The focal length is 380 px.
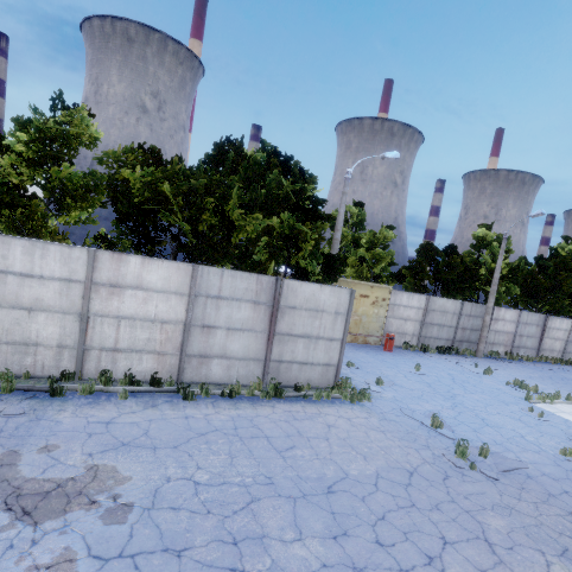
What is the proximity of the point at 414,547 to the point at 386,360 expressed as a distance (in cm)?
1466

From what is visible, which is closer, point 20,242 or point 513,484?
point 513,484

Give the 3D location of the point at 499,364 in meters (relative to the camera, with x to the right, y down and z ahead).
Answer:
(14.35, 5.36, 24.47)

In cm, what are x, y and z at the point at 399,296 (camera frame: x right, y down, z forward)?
(747, 73, 2441)

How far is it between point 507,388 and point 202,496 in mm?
17129

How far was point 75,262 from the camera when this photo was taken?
34.8 ft

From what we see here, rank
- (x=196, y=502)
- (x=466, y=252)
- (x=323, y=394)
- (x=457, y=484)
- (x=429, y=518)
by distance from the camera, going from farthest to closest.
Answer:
(x=466, y=252), (x=323, y=394), (x=457, y=484), (x=429, y=518), (x=196, y=502)

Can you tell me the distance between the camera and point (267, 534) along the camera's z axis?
5849 millimetres

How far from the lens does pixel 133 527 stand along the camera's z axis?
5638 mm

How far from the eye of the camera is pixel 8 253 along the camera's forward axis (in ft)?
33.2

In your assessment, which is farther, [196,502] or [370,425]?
[370,425]

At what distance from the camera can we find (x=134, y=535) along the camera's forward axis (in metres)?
5.48

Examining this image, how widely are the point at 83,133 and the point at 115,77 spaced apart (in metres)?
79.9

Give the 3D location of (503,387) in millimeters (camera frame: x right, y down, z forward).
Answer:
(10994, 5148, 18272)

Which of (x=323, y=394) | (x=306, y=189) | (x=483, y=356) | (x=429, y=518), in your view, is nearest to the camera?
(x=429, y=518)

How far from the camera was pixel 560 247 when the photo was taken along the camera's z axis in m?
35.3

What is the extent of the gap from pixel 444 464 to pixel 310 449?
343cm

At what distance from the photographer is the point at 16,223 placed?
10.8 m

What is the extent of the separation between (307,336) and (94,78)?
8736cm

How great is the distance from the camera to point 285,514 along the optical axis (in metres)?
6.39

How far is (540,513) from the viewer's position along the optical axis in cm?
751

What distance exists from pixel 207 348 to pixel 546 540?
962cm

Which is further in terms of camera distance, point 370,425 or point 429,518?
point 370,425
